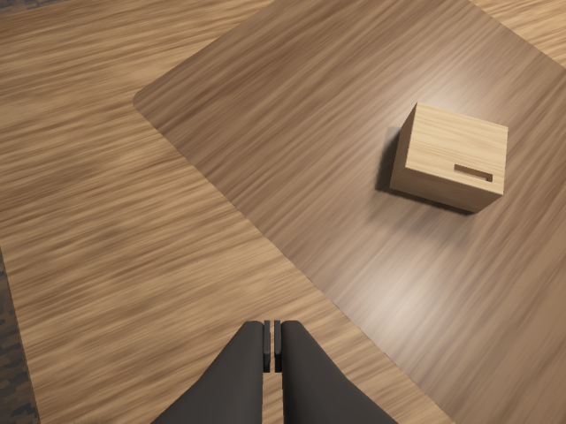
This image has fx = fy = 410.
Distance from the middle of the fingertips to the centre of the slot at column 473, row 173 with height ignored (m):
0.20
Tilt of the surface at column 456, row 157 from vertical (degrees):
90
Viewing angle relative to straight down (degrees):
22
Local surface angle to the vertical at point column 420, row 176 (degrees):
1
